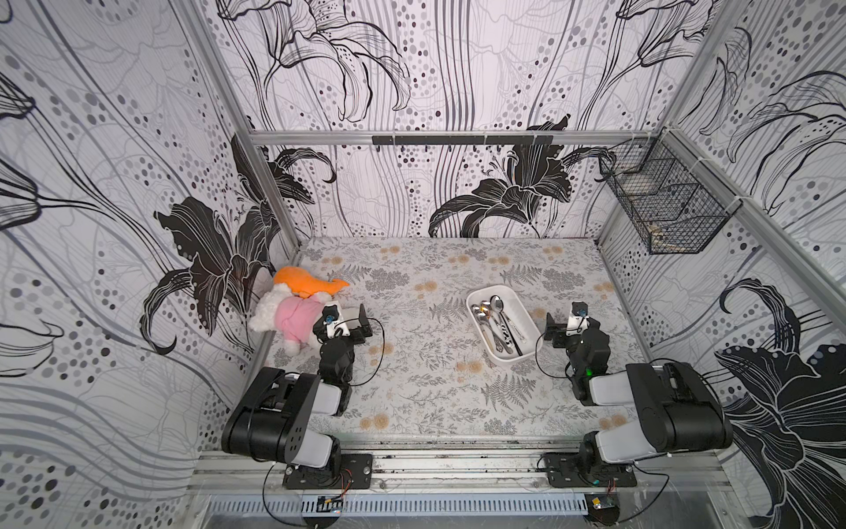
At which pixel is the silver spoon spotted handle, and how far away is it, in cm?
(505, 334), 95.8 cm
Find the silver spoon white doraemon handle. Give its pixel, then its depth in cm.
(479, 314), 99.9 cm
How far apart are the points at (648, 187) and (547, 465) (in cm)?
79.2
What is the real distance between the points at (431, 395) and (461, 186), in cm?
67.4
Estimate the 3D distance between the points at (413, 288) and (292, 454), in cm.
67.8
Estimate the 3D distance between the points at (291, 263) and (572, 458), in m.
1.10
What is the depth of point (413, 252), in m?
1.21
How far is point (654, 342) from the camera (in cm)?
99.2
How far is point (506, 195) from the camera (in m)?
1.13
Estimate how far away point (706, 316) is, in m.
0.80
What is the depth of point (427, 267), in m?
1.16
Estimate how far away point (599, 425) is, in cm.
82.1
